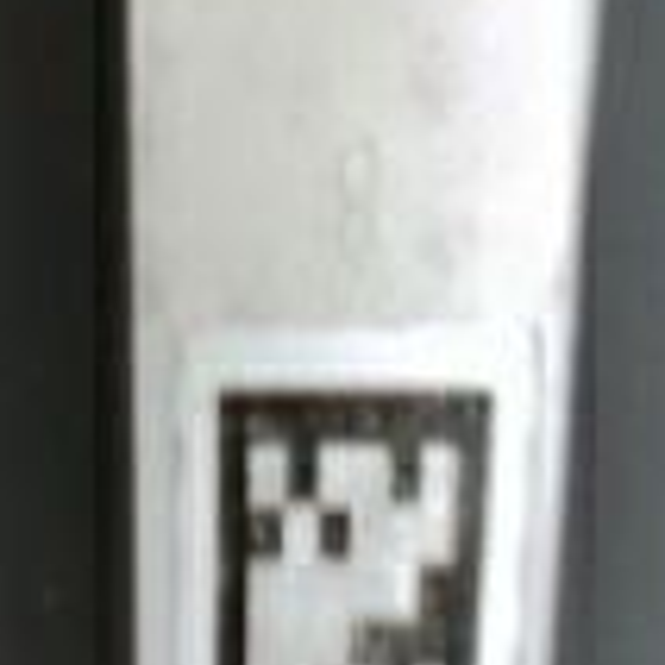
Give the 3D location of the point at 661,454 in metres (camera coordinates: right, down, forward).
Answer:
(0.038, 0.008, 0.119)

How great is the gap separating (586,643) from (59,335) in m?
0.07

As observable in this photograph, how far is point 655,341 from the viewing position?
0.383 ft

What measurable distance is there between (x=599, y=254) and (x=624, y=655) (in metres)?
0.03

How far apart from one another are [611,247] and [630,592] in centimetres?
2.4

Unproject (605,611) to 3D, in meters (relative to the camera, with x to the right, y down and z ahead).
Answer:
(0.032, 0.018, 0.120)

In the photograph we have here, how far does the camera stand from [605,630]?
0.396 feet

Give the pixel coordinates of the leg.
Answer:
(360,335)

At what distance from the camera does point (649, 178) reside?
114 millimetres

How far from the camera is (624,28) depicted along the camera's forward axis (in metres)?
0.11

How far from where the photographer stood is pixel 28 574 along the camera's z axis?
110 millimetres

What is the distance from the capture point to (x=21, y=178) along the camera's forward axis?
0.339ft

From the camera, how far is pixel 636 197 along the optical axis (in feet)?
0.37

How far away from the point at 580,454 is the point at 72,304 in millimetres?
59

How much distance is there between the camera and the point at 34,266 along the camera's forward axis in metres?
0.10
